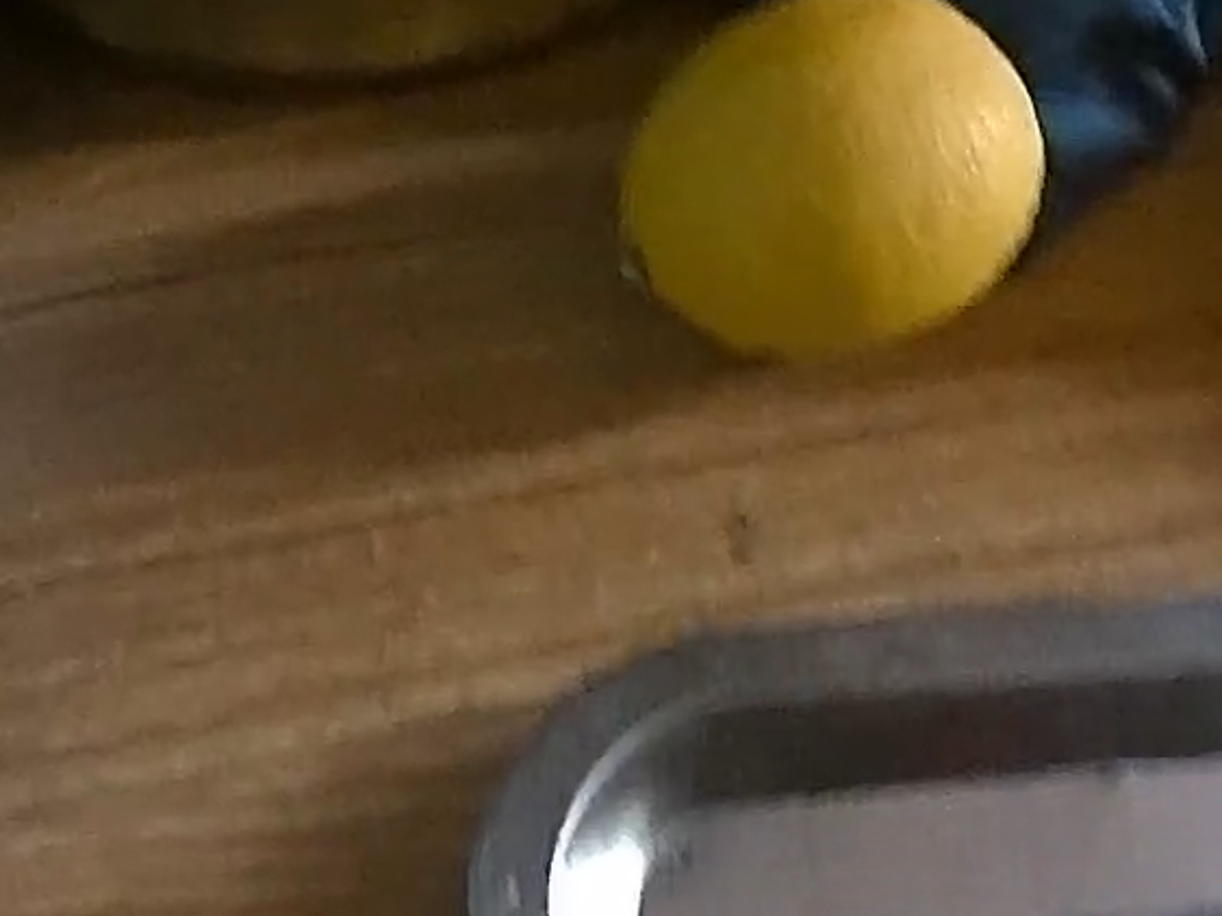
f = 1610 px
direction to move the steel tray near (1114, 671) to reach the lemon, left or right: left
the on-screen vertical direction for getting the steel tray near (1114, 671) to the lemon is up
